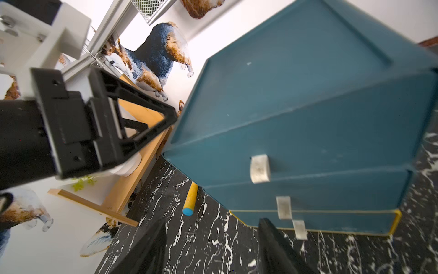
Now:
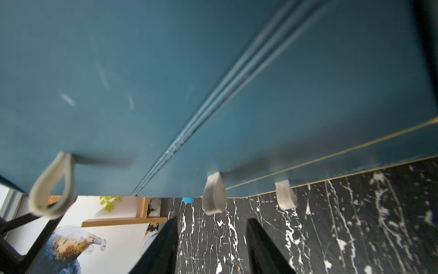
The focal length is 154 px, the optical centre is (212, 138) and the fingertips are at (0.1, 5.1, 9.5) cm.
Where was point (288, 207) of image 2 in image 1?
[302, 238]
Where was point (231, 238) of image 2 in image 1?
[225, 257]
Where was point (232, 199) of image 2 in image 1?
[234, 224]
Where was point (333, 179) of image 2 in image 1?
[324, 232]
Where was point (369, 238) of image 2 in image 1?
[340, 273]
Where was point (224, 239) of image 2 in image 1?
[216, 257]
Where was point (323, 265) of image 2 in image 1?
out of view
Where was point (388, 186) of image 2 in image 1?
[355, 244]
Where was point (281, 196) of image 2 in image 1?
[298, 230]
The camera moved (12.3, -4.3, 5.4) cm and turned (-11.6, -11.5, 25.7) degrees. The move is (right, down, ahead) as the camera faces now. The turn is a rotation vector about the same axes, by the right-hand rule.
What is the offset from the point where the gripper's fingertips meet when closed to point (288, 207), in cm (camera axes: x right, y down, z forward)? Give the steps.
In image 1: (302, 238)
Lens distortion: small
Without the rotation = (302, 238) rotated by (11.6, 11.5, -25.7) degrees = (372, 154)
Disparity in x = 372 - 288 = 84 px
Pixels from centre = 372 - 212 = 160 px
Depth = (focal length · move right - pixels from centre · move ahead) / disparity = (154 · 12.3 - 160 · 5.4) / 84 = (1894.2 - 864) / 84 = 1030.2 / 84 = 12.3 cm
Right of the camera ≈ 6.1 cm
Down from the camera ≈ 5.1 cm
From the fingertips = (right, down, depth) - fingertips = (6.1, 5.1, 12.3) - (0.1, 5.1, 9.5) = (6.0, 0.0, 2.8) cm
Between the fingers? no
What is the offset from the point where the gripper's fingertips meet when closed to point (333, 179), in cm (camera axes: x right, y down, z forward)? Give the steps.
In image 1: (324, 232)
Lens distortion: small
Without the rotation = (324, 232) rotated by (11.6, 11.5, -25.7) degrees = (398, 139)
Disparity in x = 398 - 333 = 65 px
Pixels from centre = 398 - 212 = 186 px
Depth = (focal length · move right - pixels from centre · move ahead) / disparity = (154 · 12.3 - 186 · 5.4) / 65 = (1894.2 - 1004.4) / 65 = 889.8 / 65 = 13.7 cm
Right of the camera ≈ 10.9 cm
Down from the camera ≈ 3.4 cm
From the fingertips = (right, down, depth) - fingertips = (10.9, 3.4, 13.7) - (0.1, 5.1, 9.5) = (10.8, -1.7, 4.2) cm
Between the fingers? no
